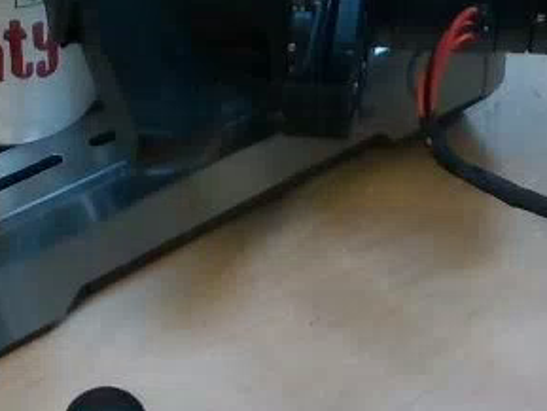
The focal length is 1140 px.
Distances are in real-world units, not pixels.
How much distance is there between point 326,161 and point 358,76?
0.548 ft

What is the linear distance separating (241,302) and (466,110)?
162mm

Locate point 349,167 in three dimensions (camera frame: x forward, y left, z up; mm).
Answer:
(509, -34, 17)

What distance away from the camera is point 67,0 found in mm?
267

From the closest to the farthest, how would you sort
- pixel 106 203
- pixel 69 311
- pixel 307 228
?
pixel 106 203
pixel 69 311
pixel 307 228

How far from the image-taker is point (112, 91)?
25.2cm

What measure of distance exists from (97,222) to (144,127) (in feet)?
0.550

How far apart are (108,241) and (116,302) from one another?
0.041m

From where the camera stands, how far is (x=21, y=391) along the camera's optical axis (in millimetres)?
414

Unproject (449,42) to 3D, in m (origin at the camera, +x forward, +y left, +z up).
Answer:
(0.360, -0.055, 0.051)

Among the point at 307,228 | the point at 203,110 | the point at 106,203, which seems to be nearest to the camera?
the point at 203,110

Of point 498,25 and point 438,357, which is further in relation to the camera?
point 438,357

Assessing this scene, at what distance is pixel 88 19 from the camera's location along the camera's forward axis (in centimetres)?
26.1

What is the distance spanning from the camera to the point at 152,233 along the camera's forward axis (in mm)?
427

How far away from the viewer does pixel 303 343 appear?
17.51 inches

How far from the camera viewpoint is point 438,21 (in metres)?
0.360

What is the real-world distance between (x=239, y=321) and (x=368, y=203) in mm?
87

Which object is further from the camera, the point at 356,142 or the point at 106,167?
the point at 356,142

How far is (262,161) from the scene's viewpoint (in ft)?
1.480

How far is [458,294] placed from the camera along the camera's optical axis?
0.472 meters

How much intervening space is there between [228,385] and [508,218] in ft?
0.507

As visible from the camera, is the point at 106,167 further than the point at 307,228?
No

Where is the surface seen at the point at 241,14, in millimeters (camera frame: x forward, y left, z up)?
(335, 9, 56)
